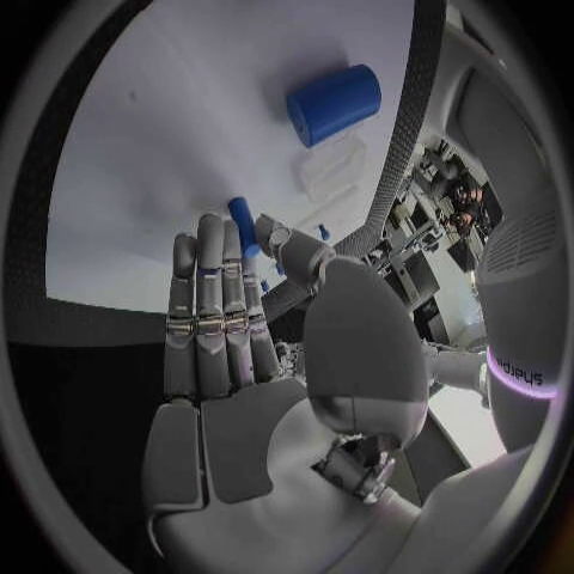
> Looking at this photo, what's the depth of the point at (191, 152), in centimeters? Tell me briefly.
The camera sees the point at (191, 152) at a depth of 7.9 centimeters.
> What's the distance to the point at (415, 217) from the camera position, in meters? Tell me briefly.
Measured from the camera, the point at (415, 217) is 1.226 meters away.
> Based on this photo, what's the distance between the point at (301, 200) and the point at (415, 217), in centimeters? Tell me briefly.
distance from the point at (301, 200) to the point at (415, 217) is roughly 173.7 centimeters
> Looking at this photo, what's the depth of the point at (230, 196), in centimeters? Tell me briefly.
The camera sees the point at (230, 196) at a depth of 12.5 centimeters.
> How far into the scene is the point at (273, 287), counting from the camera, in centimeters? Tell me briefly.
The distance from the camera to the point at (273, 287) is 38.5 centimeters.
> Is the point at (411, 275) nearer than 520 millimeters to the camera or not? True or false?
false
